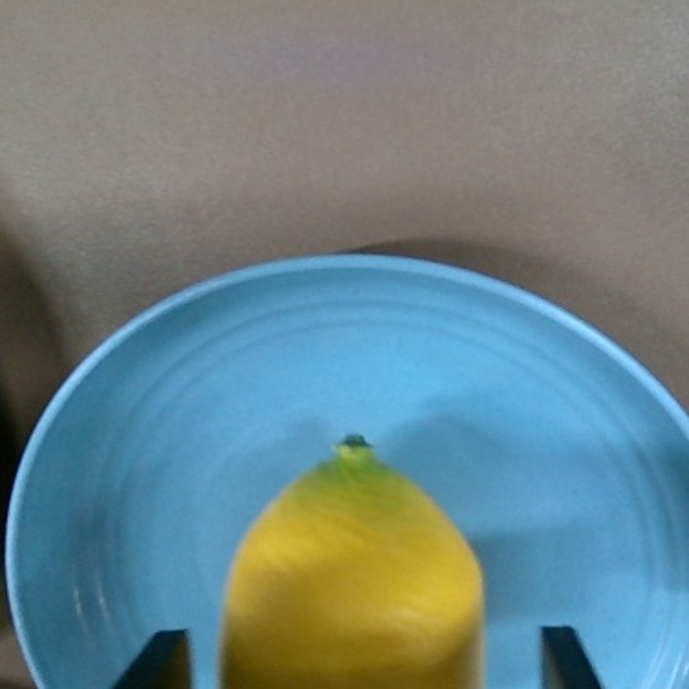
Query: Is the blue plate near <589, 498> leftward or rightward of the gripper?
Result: Right
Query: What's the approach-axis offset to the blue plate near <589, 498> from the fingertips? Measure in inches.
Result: About 0.6 inches
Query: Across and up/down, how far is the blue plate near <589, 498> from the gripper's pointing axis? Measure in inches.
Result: Right by 2.2 inches and up by 1.2 inches
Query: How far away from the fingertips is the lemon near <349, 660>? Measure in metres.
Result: About 0.022 metres
